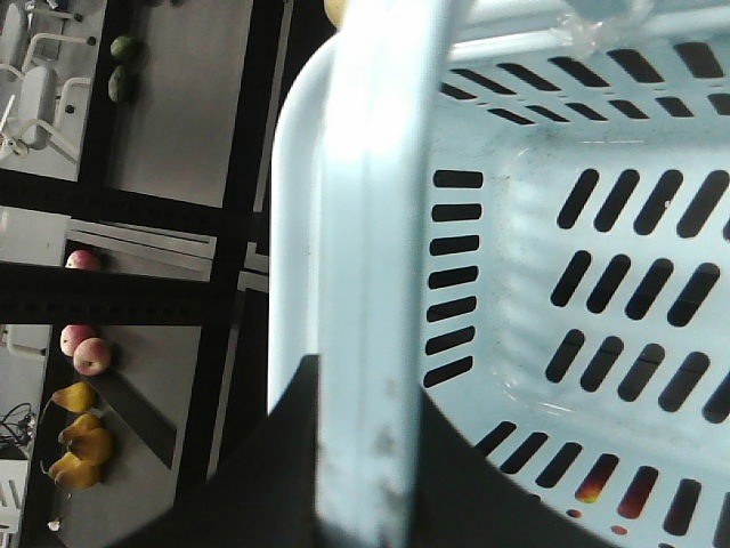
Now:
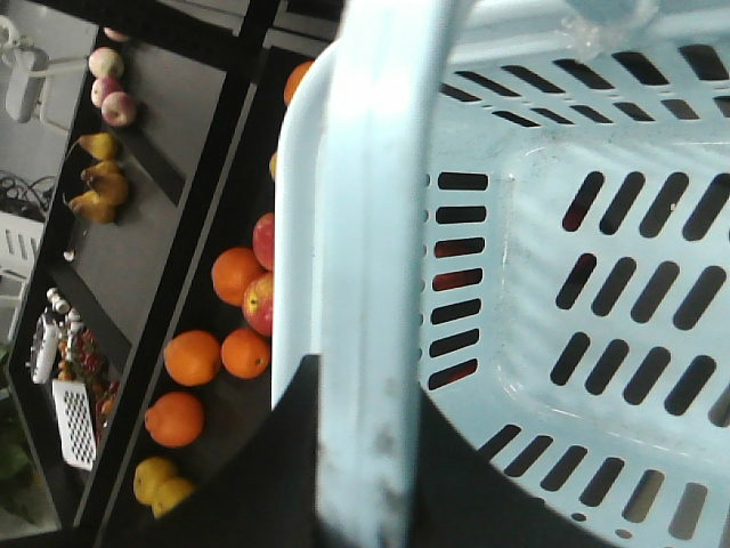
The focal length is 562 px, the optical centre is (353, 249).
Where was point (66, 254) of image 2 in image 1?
[51, 524]
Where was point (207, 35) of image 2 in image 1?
[179, 297]
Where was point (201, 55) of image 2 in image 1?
[176, 319]
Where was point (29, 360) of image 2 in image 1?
out of view
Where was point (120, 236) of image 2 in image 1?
[109, 498]
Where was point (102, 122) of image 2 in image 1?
[75, 372]
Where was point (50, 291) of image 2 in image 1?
out of view
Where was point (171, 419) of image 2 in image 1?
out of view
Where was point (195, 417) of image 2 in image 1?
out of view
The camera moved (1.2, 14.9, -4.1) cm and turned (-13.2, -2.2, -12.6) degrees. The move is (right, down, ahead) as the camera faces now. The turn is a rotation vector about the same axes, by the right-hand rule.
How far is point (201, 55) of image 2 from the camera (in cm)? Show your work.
Same point in image 1: (176, 319)
Lens distortion: small
Without the rotation = (176, 319) rotated by (13.2, 2.2, 12.6) degrees = (202, 152)
Parallax in y = 152 − 55 = 97 px
Pixels from centre = 152 − 249 = -97 px
Depth = (focal length × move down − pixels from centre × move ahead) / parallax = (562 × 14.9 − (-97) × (-4.1)) / 97 = (8373.8 − 397.7) / 97 = 7976.1 / 97 = 82.2 cm
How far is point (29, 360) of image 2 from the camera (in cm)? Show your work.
Same point in image 1: out of view, so can't triangulate
Depth by eye ≈ 161.7 cm
